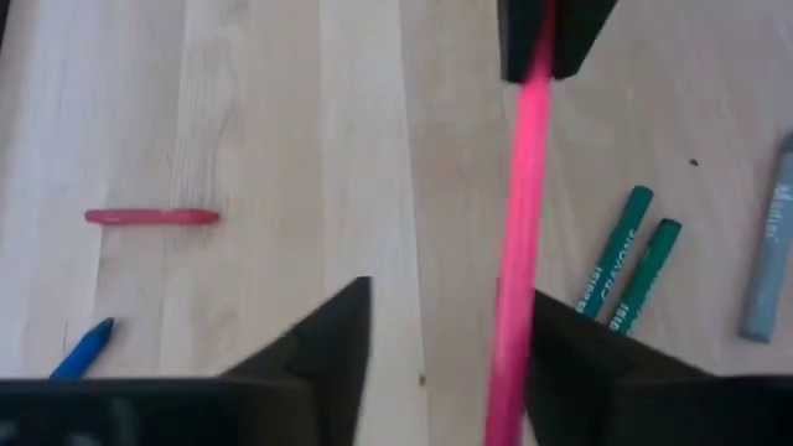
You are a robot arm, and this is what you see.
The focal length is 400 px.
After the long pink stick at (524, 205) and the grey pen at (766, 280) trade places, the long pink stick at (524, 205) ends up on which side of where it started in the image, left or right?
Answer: Right
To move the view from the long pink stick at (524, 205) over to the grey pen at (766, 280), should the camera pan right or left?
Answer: Right
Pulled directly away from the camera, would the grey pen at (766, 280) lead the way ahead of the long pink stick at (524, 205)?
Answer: Yes
